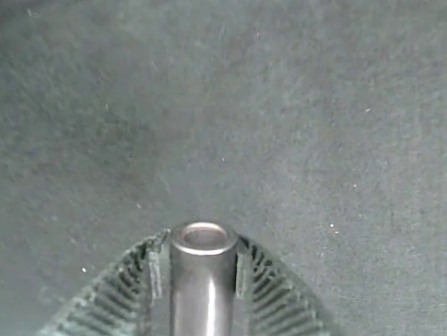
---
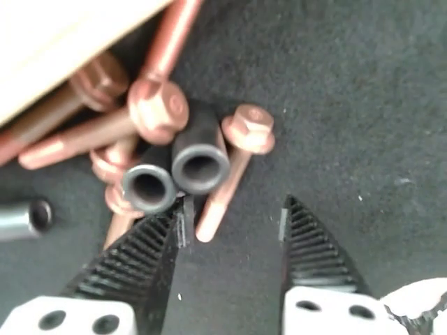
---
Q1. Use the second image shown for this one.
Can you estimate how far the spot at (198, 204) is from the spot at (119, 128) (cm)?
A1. 5.4

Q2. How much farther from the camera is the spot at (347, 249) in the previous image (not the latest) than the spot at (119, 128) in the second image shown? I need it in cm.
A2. 7.2

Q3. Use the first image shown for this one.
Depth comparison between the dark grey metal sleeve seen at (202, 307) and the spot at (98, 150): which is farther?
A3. spot at (98, 150)

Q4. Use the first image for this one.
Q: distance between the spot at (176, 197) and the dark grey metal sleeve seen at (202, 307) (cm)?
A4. 6.7

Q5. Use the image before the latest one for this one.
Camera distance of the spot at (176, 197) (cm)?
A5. 17.9

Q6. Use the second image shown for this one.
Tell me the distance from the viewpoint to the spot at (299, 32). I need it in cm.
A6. 10.6

